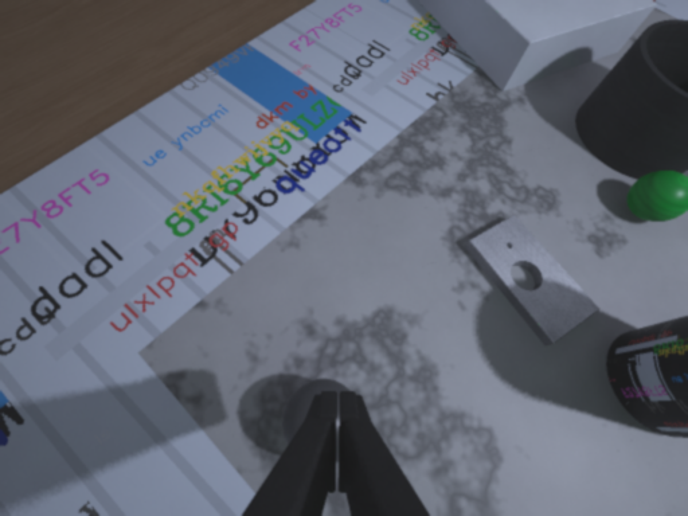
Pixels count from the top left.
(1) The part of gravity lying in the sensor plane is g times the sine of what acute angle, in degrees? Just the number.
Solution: 25
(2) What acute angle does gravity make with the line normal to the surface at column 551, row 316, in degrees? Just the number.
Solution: 0
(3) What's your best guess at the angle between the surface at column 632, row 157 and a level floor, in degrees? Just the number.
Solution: 90
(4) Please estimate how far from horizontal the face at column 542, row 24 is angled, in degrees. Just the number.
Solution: 0
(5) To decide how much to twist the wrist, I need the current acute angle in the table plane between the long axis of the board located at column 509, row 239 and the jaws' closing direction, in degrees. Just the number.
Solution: 58
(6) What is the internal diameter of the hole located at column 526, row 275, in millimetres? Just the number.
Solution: 23
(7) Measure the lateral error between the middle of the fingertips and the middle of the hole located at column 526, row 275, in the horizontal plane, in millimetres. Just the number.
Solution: 166
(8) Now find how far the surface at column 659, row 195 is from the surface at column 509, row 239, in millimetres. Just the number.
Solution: 116
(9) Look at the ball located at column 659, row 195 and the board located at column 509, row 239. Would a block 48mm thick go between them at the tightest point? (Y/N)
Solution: Y
